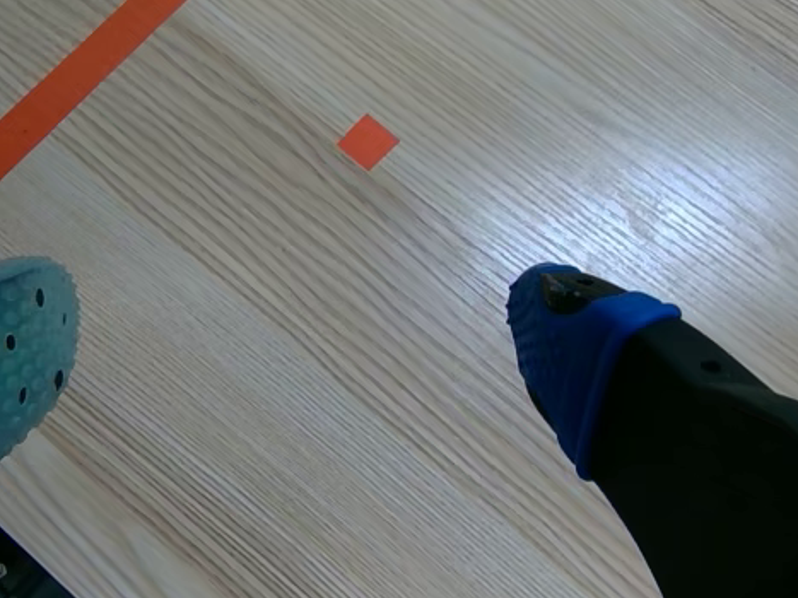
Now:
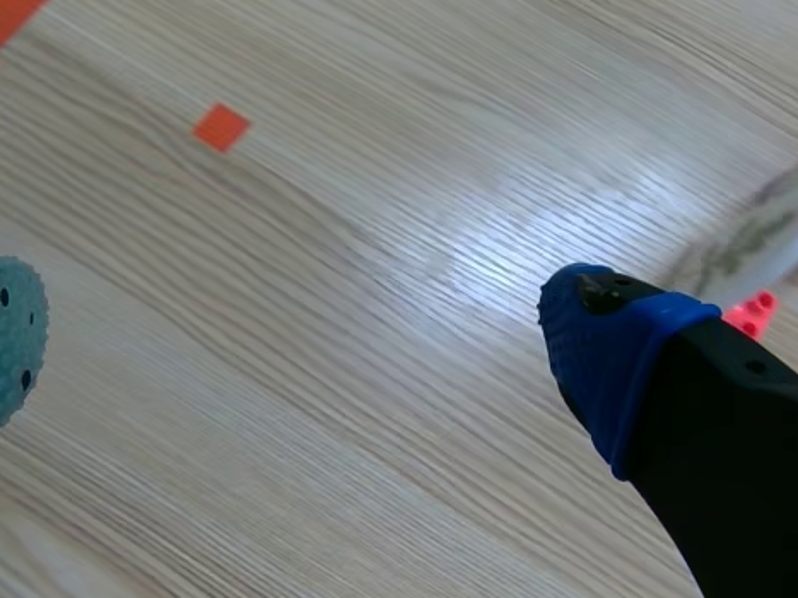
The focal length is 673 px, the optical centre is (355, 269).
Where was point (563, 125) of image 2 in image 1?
[733, 174]
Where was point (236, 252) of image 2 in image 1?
[373, 278]
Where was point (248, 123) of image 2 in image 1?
[396, 140]
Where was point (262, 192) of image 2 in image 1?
[404, 216]
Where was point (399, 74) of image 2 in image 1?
[560, 100]
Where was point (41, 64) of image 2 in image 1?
[189, 55]
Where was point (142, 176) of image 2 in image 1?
[283, 187]
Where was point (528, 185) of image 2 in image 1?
[689, 237]
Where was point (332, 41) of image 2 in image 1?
[491, 57]
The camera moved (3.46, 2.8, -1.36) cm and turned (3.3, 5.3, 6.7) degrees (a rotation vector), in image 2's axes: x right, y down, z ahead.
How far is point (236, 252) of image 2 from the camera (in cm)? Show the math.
Match in image 1: (373, 278)
Lens distortion: small
Without the rotation = (373, 278) rotated by (-3.3, -5.3, -6.7) degrees = (314, 318)
Shift in x = 314 - 236 = 78 px
Pixels from centre = 314 - 355 = -41 px
Depth = (focal length * move right - pixels from centre * move ahead) / shift = (673 * 3.46 - (-41) * (-1.36)) / 78 = (2328.58 - 55.76) / 78 = 2272.82 / 78 = 29.1 cm
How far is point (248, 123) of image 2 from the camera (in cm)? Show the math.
Match in image 1: (396, 140)
Lens distortion: small
Without the rotation = (396, 140) rotated by (-3.3, -5.3, -6.7) degrees = (321, 180)
Shift in x = 321 - 248 = 73 px
Pixels from centre = 321 - 355 = -34 px
Depth = (focal length * move right - pixels from centre * move ahead) / shift = (673 * 3.46 - (-34) * (-1.36)) / 73 = (2328.58 - 46.24) / 73 = 2282.34 / 73 = 31.3 cm
